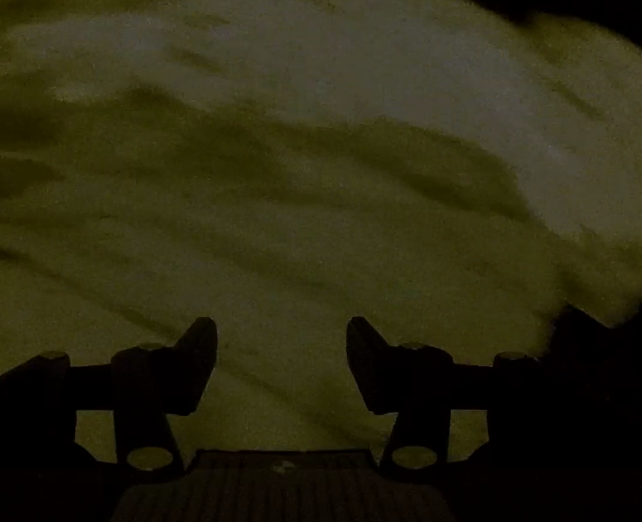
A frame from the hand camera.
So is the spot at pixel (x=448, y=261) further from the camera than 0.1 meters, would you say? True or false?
true
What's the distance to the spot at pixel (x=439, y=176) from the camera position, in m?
0.267 meters
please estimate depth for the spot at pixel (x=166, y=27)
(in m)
0.369 meters
